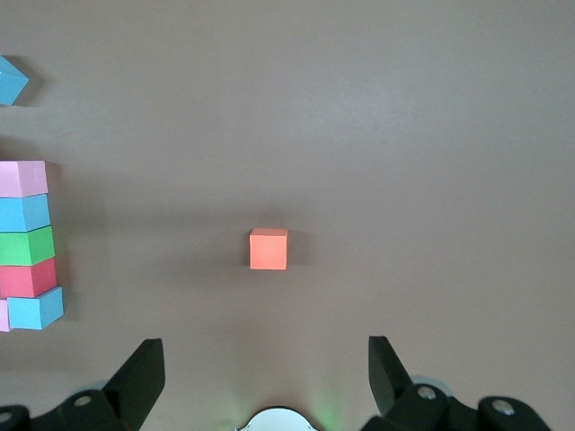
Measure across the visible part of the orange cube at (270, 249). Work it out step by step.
Real size: about 6.1 cm
Endpoints: (250, 249), (286, 249)
Apparent size = 286 - 250 = 36 px
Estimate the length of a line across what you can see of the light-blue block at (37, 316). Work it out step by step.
Real size: about 5.9 cm
Endpoints: (33, 298), (40, 329)
Apparent size = sqrt((40 - 33)^2 + (329 - 298)^2) = 32 px
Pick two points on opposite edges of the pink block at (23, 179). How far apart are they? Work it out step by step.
Real size: about 6.0 cm
Endpoints: (23, 161), (23, 196)
Apparent size = 196 - 161 = 35 px
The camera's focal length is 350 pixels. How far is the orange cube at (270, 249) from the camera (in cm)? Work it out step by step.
Distance from the camera = focal length * real size / apparent size = 350 * 6.1 / 36 = 59.3 cm
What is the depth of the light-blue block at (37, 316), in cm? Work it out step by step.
Distance from the camera = focal length * real size / apparent size = 350 * 5.9 / 32 = 64.5 cm
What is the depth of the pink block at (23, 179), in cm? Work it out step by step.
Distance from the camera = focal length * real size / apparent size = 350 * 6.0 / 35 = 60.0 cm
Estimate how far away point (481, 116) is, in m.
0.597
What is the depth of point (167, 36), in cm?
58.9
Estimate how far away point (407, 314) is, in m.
0.668
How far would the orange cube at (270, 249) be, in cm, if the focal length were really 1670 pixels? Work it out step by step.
Distance from the camera = focal length * real size / apparent size = 1670 * 6.1 / 36 = 283.0 cm
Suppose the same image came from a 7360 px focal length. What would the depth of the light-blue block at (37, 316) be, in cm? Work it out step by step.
Distance from the camera = focal length * real size / apparent size = 7360 * 5.9 / 32 = 1357.0 cm
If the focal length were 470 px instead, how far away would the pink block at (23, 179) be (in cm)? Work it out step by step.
Distance from the camera = focal length * real size / apparent size = 470 * 6.0 / 35 = 80.6 cm
